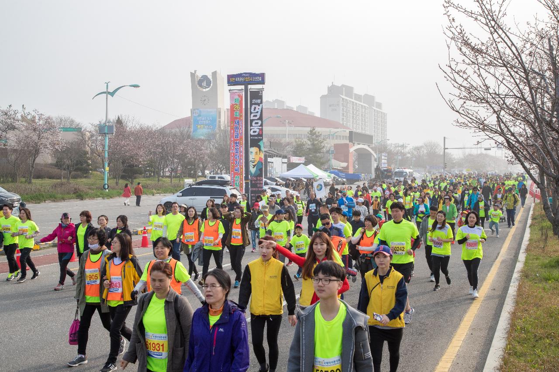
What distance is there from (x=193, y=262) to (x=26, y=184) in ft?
99.1

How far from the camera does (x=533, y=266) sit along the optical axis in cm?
1180

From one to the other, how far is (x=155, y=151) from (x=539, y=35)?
53.4 m

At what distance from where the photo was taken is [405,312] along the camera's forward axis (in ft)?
17.1

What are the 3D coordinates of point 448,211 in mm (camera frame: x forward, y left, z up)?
(15812, -5246, -799)

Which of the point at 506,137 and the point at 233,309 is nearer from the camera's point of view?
the point at 233,309

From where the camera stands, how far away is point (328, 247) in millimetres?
5578

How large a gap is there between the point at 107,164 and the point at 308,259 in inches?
1337

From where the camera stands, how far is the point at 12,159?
39.7 meters

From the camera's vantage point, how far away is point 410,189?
82.3 ft

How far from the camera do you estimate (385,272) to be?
5.06 m

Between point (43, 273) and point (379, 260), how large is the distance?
9.57m

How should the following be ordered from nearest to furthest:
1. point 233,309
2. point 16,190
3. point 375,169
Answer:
1. point 233,309
2. point 16,190
3. point 375,169

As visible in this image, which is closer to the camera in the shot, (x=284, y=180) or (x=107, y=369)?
(x=107, y=369)

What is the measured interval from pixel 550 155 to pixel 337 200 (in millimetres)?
14660

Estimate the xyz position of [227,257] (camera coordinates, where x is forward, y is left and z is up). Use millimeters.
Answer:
(14750, 1497, -2071)

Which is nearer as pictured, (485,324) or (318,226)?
(485,324)

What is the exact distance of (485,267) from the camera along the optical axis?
12719 mm

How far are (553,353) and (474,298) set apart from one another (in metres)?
3.29

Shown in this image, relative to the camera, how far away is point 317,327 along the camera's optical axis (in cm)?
337

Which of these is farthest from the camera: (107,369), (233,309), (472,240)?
(472,240)

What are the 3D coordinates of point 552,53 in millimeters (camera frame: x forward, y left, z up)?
(6363, -3408, 1651)

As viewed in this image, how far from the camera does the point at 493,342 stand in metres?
6.61
